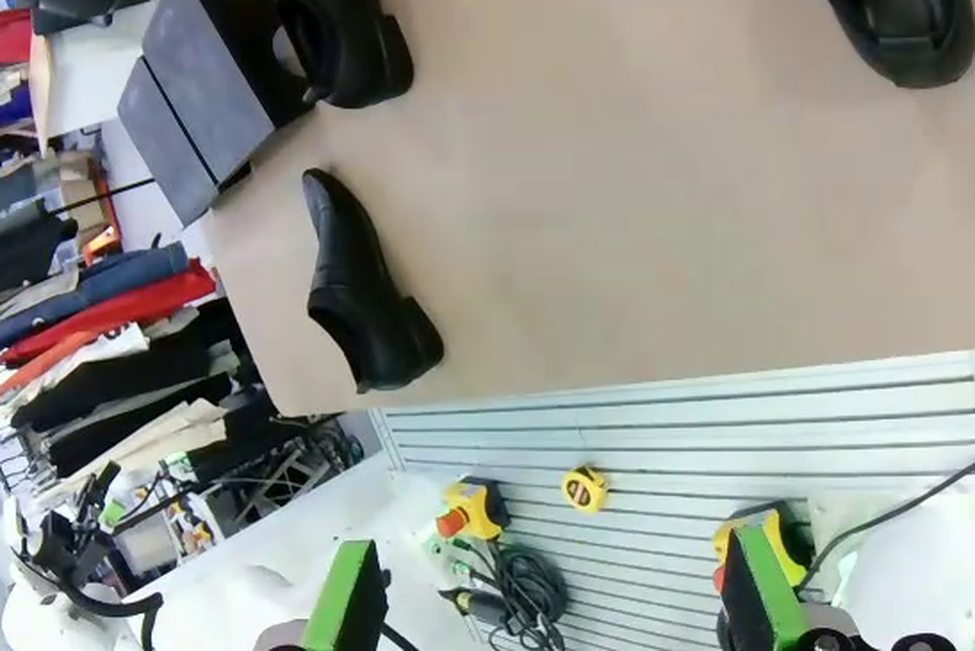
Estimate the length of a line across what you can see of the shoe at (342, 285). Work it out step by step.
Real size ≈ 9.4 cm
Opposite edges: (308, 306), (383, 262)
Apparent size = √((383 - 308)² + (306 - 262)²) = 87 px
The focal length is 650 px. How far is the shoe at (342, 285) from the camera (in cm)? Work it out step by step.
Depth = focal length · real size / apparent size = 650 · 9.4 / 87 = 70.2 cm
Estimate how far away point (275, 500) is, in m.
3.502
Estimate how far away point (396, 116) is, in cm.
59.7
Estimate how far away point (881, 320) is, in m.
0.375
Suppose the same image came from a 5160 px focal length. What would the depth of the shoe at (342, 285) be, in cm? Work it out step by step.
Depth = focal length · real size / apparent size = 5160 · 9.4 / 87 = 557.5 cm
